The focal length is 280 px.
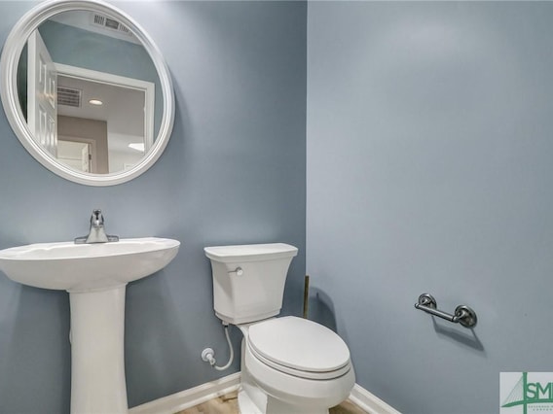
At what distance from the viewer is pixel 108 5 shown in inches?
49.6

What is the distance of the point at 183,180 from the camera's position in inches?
56.3

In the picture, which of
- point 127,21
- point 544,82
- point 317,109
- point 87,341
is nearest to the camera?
point 544,82

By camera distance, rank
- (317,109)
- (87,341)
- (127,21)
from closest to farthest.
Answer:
(87,341) → (127,21) → (317,109)

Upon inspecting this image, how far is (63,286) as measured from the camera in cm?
96

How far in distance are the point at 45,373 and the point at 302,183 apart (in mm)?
1520

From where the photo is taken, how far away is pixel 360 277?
1.44m

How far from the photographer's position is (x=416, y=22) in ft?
3.84

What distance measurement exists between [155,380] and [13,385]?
520mm

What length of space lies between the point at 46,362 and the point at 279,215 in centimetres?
124

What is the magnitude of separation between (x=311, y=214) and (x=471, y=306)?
1.00 metres

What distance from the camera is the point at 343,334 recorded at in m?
1.55

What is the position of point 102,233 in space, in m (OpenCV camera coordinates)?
(-0.72, 0.11, 1.19)

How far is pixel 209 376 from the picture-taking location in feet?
4.93

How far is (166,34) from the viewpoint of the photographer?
1.39 m

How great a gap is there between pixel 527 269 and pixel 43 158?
1788 mm

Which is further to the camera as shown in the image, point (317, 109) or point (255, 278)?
point (317, 109)

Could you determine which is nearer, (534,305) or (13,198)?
(534,305)

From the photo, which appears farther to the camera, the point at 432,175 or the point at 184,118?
the point at 184,118

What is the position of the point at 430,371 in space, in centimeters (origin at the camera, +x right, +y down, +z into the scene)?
(63, 68, 112)

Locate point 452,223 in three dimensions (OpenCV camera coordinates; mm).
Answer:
(679, 62, 1048)

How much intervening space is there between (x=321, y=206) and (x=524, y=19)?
1.16 metres

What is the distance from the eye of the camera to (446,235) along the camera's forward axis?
3.51 ft
